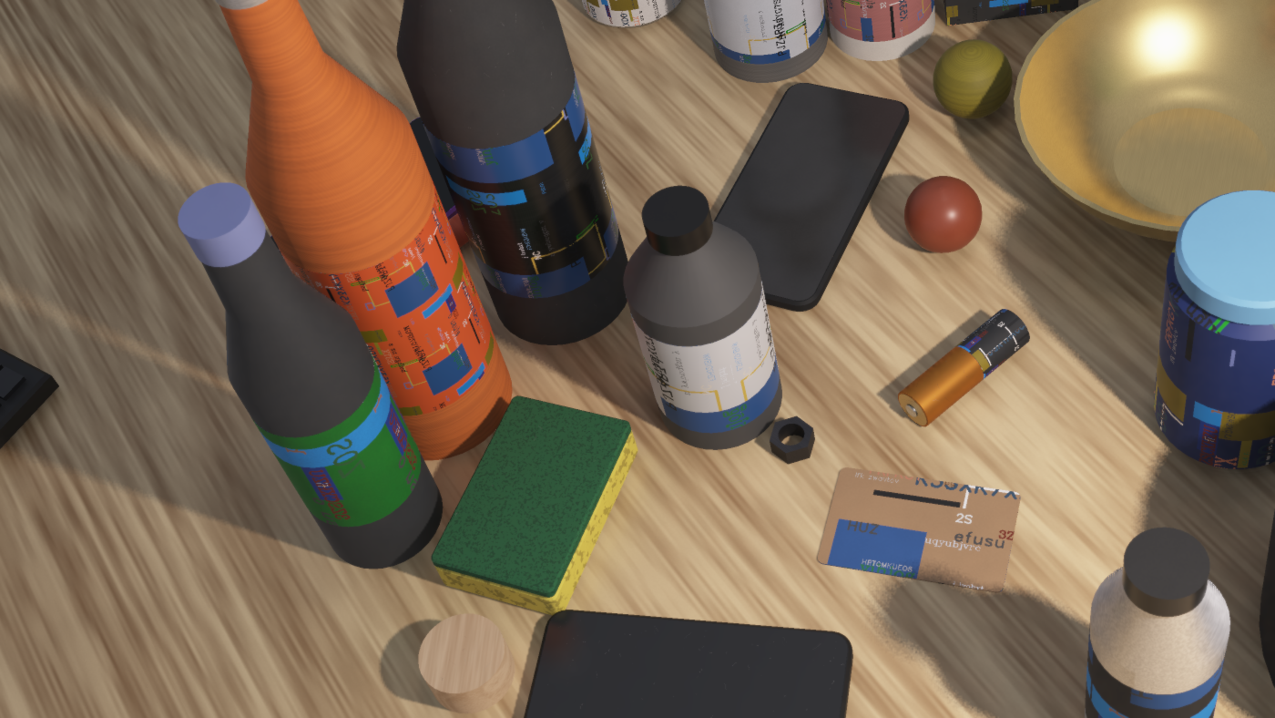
How far is the battery located at (963, 367) from me, looking through this camera?
(A) 350cm
(B) 718cm
(C) 170cm
(D) 83cm
D
Ranking the cylinder located at (466, 663) and the bowl located at (1152, 107) by distance from the camera, which comes out farther?
(A) the cylinder
(B) the bowl
B
depth of the ball located at (973, 78)
(A) 53cm
(B) 92cm
B
